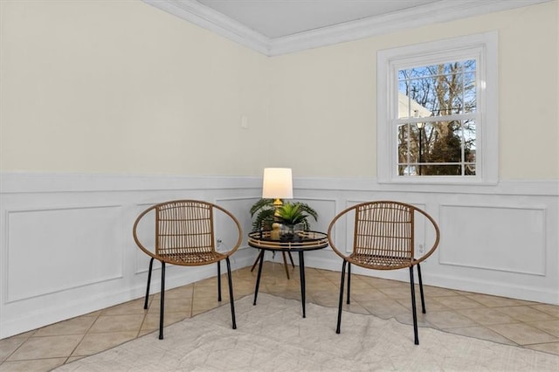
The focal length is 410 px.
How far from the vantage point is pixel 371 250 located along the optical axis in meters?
2.82

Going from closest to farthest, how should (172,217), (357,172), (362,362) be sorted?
1. (362,362)
2. (172,217)
3. (357,172)

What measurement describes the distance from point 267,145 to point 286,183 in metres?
1.25

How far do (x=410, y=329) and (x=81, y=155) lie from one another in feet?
7.90

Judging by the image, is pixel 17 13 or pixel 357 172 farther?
pixel 357 172

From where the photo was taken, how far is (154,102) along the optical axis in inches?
129

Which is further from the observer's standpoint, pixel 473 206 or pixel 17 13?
pixel 473 206

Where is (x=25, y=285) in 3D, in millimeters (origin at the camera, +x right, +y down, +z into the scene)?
(-1525, 596, 2467)

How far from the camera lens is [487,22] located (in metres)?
3.38

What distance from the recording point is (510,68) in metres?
3.29

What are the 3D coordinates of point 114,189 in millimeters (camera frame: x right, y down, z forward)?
(-1190, 28, 2967)

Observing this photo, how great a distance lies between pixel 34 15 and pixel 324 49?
2.64 m

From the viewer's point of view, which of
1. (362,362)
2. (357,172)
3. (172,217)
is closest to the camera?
(362,362)

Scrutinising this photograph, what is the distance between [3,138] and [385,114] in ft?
9.94

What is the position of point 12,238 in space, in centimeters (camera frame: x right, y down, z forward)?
(-157, 31, 241)

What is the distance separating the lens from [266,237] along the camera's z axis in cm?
301

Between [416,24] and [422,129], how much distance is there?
3.09 ft

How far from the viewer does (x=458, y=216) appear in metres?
3.51

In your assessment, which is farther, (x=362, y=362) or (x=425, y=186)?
(x=425, y=186)

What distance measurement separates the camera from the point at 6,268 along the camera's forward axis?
2.38 metres

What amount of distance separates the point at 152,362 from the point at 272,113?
3100 mm

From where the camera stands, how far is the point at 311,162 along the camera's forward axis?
4.33 meters

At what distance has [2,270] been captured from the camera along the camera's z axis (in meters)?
2.35
